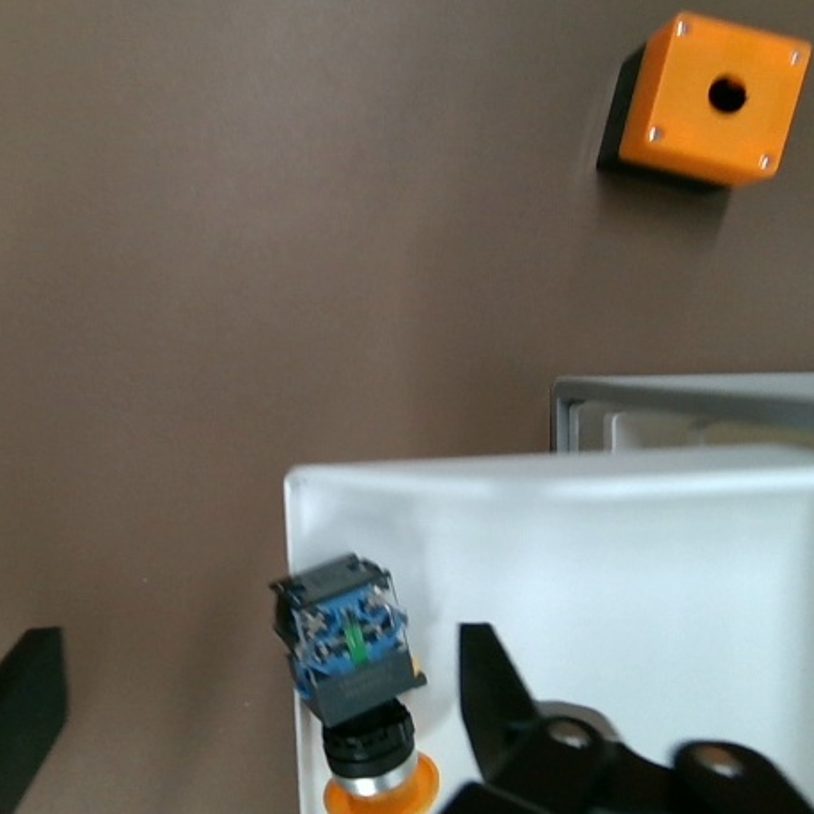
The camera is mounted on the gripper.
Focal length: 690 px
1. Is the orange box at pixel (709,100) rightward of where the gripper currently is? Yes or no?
yes
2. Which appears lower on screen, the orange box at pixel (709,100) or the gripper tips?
the gripper tips
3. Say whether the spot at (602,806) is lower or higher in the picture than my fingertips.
lower
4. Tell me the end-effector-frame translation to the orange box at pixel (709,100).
right: 23.9 centimetres / up: 19.5 centimetres / forward: 24.3 centimetres
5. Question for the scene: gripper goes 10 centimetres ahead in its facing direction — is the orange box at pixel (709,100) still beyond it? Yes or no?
yes
